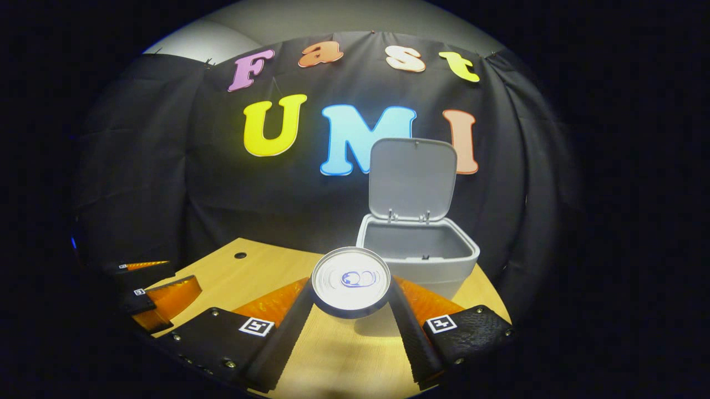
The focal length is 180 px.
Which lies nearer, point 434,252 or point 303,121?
point 434,252

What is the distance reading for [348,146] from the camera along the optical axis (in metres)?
0.595

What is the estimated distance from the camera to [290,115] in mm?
594

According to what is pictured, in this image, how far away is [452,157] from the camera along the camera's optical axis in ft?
1.114

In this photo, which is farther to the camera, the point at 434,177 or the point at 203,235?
the point at 203,235

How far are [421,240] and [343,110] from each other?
55.8 cm

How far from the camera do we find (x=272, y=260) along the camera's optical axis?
57.2 cm

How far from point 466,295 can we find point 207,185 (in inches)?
45.63

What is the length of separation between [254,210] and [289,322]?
0.721 meters

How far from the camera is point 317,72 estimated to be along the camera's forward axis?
551mm

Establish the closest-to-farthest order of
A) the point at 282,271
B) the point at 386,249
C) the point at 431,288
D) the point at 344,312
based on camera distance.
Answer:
the point at 344,312 → the point at 431,288 → the point at 386,249 → the point at 282,271

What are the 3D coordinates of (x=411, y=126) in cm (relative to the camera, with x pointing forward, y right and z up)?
(56.2, 21.5, 31.9)

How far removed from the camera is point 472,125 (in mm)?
536

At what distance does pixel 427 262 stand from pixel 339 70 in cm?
81.1

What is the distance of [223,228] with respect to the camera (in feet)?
2.184

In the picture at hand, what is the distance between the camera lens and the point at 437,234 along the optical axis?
1.331 ft

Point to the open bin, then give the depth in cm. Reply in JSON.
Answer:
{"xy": [419, 251], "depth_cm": 42.6}

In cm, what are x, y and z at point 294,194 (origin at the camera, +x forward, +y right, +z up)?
(65.2, -21.9, 4.1)
